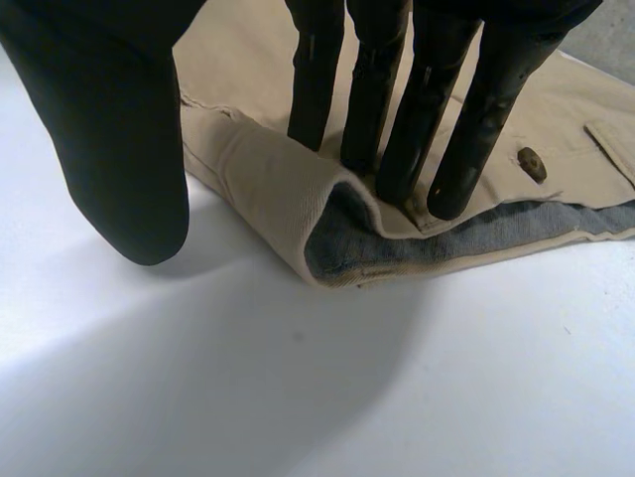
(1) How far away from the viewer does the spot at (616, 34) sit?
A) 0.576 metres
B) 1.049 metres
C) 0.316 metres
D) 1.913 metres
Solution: A)
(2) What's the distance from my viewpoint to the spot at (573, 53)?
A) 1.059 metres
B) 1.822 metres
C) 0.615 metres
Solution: C)
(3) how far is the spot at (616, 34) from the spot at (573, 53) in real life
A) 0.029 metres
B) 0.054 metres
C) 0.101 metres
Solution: B)
